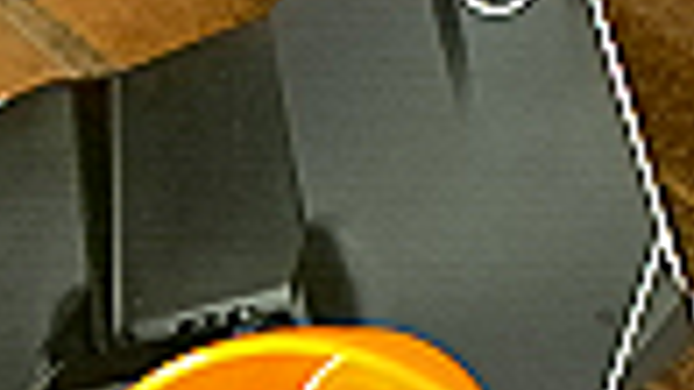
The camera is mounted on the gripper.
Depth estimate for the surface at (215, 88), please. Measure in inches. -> 21.6
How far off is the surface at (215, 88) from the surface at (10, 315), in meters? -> 0.250
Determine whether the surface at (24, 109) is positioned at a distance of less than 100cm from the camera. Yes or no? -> Yes.
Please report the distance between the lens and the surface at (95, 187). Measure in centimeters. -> 55.7
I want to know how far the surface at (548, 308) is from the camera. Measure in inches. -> 14.9
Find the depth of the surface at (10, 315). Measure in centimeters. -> 55.1
